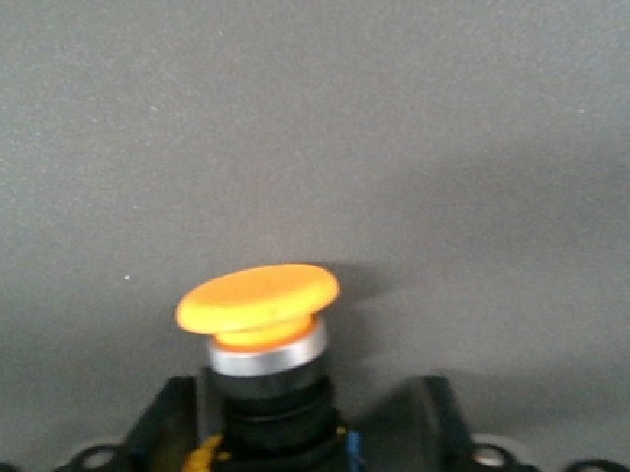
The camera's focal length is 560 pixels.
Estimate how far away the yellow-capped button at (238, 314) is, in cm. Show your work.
True size: about 3.9 cm
Opposite edges: (182, 328), (340, 289)
Size in the image = sqrt((340 - 182)^2 + (328 - 289)^2) = 163 px
Depth = focal length * true size / size in the image = 560 * 3.9 / 163 = 13.4 cm
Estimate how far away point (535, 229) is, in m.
0.15
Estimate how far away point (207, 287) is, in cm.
15.0
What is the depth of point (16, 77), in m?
0.15
